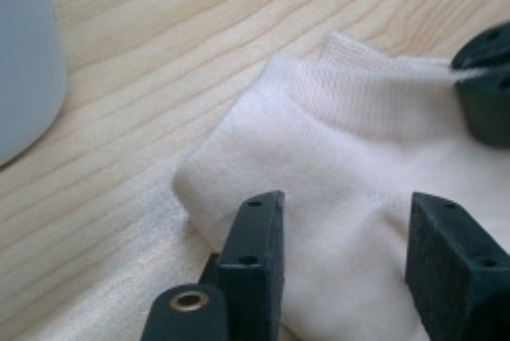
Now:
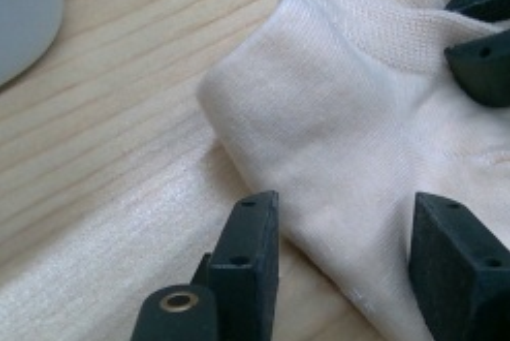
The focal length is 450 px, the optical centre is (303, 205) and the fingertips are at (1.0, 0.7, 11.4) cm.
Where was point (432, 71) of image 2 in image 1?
[408, 135]
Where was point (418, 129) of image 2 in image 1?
[391, 194]
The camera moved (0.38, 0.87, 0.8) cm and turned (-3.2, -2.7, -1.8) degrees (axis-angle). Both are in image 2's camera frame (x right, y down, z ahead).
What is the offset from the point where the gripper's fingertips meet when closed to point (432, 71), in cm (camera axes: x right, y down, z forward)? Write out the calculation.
In image 1: (408, 135)
Lens distortion: small
Corrected for the turn = (408, 135) rotated by (3.2, 2.7, 1.8) degrees = (434, 112)
Shift in y = 112 - 71 = 41 px
Pixels from centre = 112 - 205 = -93 px
Depth = (focal length · move down - pixels from centre · move ahead) / shift = (450 · 0.87 - (-93) · 0.8) / 41 = (391.5 - (-74.4)) / 41 = 465.9 / 41 = 11.4 cm
Right of the camera = (x - centre x) · depth / focal length = (432 - 303) · 11.4 / 450 = 3.3 cm
Down from the camera = (y - centre y) · depth / focal length = (71 - 205) · 11.4 / 450 = -3.4 cm
From the fingertips = (right, down, depth) - fingertips = (3.3, -3.4, 11.4) - (1.0, 0.7, 11.4) = (2.3, -4.1, 0.0) cm
Is that point where the fingertips would close? no
